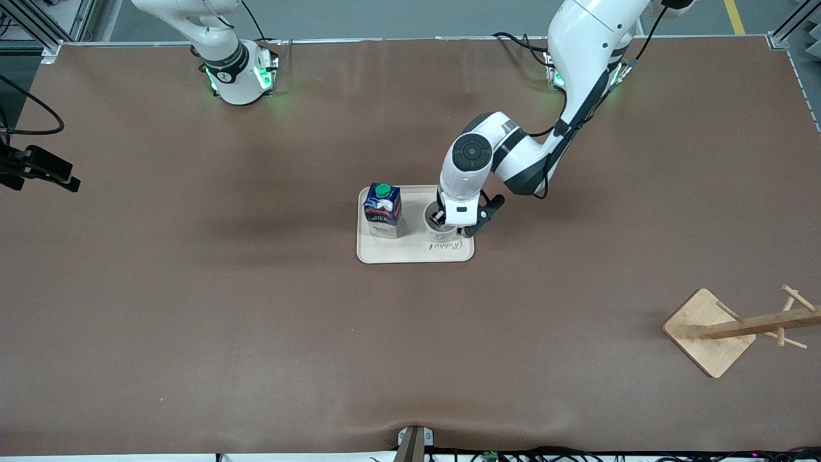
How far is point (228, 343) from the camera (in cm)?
104.0
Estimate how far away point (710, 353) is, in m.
0.991
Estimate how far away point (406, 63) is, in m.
1.312
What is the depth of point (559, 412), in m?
0.965
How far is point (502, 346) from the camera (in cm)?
102.4
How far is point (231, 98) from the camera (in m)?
1.254
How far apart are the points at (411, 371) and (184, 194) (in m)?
0.793
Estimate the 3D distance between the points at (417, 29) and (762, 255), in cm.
199.8
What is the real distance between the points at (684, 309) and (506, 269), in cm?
44.0
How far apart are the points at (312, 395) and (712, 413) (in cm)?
91.8
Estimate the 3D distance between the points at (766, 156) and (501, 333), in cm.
92.7
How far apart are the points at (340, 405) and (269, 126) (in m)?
0.809
